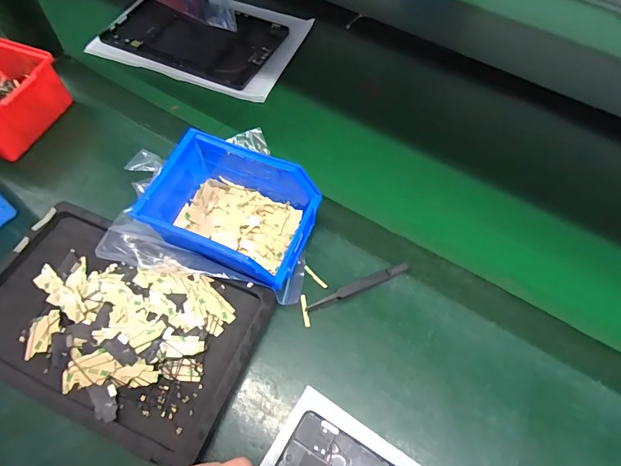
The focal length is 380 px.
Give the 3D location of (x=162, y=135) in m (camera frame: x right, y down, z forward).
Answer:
(-0.186, -0.122, 0.483)

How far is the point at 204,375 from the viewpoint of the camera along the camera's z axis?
32.5 cm

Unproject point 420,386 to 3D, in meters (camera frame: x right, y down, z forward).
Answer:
(0.097, 0.136, 0.339)

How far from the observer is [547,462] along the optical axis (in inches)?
12.37

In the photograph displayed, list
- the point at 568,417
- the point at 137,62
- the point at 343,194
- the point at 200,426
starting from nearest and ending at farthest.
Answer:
the point at 200,426 → the point at 568,417 → the point at 343,194 → the point at 137,62

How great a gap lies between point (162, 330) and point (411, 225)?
28.7 cm

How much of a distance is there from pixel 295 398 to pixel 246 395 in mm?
42

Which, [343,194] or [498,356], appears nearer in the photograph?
[498,356]

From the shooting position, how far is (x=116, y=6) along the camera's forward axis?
635mm

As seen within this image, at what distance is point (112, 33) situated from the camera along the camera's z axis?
2.053ft

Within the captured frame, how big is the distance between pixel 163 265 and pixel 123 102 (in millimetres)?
294

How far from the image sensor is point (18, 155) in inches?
19.13

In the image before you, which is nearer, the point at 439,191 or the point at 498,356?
the point at 498,356

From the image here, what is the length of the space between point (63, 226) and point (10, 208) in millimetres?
77

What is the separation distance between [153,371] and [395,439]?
0.209m

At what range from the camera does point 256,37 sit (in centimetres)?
61.6

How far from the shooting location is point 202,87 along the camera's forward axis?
54.4 cm

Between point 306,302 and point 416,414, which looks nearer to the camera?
point 416,414

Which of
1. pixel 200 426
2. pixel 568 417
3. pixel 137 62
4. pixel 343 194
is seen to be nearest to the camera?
pixel 200 426

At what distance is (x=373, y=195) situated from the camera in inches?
18.39

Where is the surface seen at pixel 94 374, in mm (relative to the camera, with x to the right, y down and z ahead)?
(-181, 119, 321)

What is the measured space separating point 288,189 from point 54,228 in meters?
0.249

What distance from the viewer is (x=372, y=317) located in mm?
365
